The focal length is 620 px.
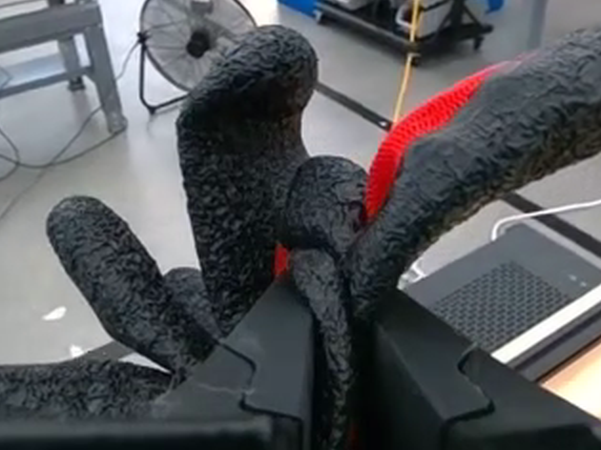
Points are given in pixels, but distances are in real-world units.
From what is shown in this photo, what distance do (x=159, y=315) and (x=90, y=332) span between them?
67.72 inches

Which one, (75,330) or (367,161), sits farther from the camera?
(367,161)

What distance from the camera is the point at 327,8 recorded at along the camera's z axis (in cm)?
352.5

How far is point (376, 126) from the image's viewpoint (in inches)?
103.54

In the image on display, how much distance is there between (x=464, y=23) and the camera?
3.172 m

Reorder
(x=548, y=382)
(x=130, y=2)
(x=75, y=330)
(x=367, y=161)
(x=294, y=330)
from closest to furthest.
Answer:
(x=294, y=330), (x=548, y=382), (x=75, y=330), (x=367, y=161), (x=130, y=2)

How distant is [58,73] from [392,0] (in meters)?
1.683

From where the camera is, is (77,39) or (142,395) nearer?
(142,395)

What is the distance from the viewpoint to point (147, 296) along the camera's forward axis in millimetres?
120

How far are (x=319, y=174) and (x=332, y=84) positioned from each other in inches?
116.29

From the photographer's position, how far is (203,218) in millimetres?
109

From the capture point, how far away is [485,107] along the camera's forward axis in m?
0.087

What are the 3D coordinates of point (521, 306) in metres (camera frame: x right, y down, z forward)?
(0.271, 0.099, 0.775)

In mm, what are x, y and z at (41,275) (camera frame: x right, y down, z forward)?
(-819, 158, 1920)

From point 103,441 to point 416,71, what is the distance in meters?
3.179

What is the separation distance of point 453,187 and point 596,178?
7.888 ft

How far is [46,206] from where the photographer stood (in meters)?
2.216

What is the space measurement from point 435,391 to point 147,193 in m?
2.288

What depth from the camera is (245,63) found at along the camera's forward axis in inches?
3.98

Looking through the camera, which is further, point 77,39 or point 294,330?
point 77,39

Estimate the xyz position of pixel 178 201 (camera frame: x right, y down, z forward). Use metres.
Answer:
(-0.444, -0.088, 2.223)

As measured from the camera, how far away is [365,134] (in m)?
2.575

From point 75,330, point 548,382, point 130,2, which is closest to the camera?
point 548,382
